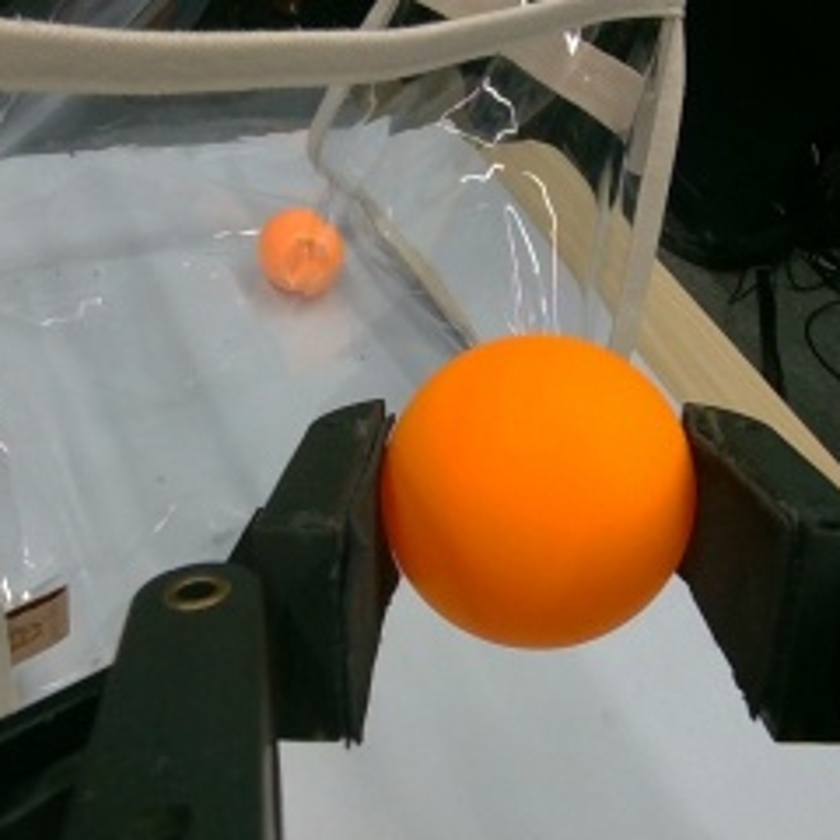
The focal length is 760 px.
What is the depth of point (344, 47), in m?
0.14
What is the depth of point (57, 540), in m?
0.28
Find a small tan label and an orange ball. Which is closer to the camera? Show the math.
Small tan label: at (43, 621), depth ≈ 22.2 cm
Orange ball: at (299, 250), depth ≈ 37.5 cm
Depths: 22.2 < 37.5
Closer to the camera: small tan label
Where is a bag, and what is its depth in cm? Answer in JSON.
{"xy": [54, 169], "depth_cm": 39.6}
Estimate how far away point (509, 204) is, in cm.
48.4
